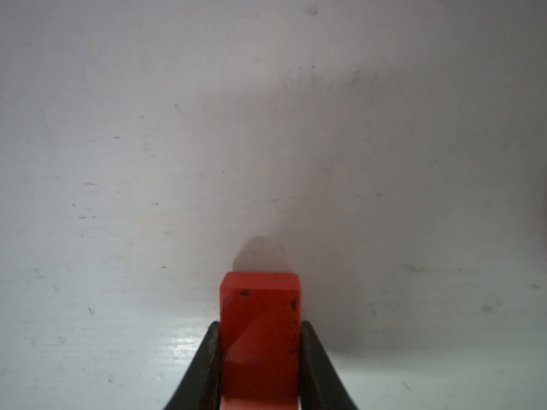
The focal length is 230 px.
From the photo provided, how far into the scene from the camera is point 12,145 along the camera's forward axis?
9.9 cm

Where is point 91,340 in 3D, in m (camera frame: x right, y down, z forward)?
(-0.088, 0.061, 0.106)

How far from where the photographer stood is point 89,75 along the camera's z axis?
0.09 meters

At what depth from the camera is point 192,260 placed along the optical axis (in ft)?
0.32

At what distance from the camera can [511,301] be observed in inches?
3.59

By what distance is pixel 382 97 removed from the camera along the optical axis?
0.09 m

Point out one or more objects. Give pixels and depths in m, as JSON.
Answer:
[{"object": "red block", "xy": [259, 337], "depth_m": 0.082}]

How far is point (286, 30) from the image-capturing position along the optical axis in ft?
0.29

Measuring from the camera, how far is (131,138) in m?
0.09

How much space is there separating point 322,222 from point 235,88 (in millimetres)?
60

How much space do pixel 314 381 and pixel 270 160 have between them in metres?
0.07

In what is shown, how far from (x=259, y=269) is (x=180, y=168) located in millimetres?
52

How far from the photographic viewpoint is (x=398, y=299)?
0.09 m

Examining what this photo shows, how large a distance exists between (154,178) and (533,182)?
142 mm

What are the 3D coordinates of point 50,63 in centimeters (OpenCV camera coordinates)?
(-9.8, -5.8, 9.4)
